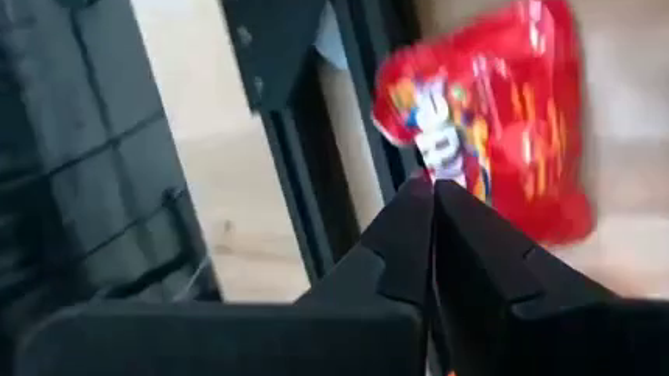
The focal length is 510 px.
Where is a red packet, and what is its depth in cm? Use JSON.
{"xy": [476, 89], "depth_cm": 14.1}
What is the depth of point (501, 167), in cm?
13.9
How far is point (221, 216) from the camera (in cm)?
28.0
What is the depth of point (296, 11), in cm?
17.7
